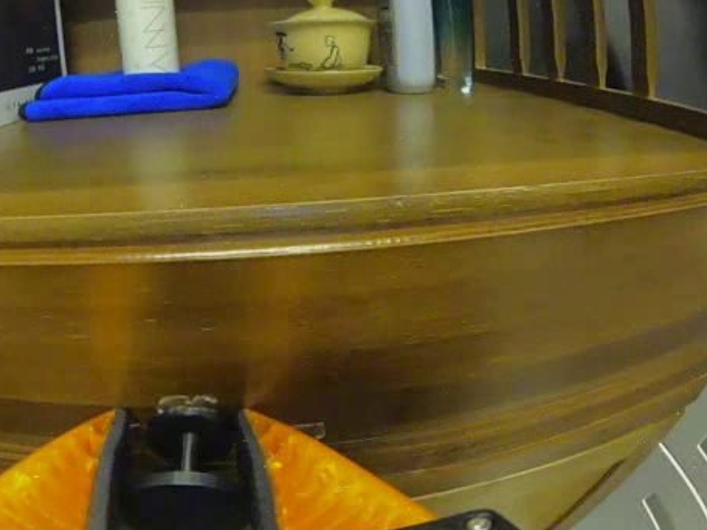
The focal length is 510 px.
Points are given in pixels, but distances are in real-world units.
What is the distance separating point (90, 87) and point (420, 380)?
0.28m

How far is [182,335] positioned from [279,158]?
0.08 metres

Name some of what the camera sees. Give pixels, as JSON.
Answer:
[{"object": "small dark knob", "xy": [182, 471]}]

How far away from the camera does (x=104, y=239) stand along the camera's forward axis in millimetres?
114

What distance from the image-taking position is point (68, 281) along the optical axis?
0.11m

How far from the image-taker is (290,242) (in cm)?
12.2

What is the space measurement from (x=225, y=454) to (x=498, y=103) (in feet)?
0.96

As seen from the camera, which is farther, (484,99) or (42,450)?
(484,99)

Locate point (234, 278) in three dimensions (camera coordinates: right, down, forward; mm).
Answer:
(-28, 4, 120)

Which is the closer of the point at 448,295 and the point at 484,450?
the point at 448,295

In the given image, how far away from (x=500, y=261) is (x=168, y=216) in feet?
0.29

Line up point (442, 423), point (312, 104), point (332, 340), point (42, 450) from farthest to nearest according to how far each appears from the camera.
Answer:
point (312, 104)
point (442, 423)
point (332, 340)
point (42, 450)

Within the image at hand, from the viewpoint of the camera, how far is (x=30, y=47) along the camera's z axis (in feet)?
0.91

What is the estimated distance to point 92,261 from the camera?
11.0 centimetres

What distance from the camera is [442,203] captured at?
0.13 m

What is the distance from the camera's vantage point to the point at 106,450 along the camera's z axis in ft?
0.34

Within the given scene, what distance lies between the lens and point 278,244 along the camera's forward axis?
122mm

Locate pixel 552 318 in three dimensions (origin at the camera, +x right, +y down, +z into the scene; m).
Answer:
(0.065, 0.020, 0.152)
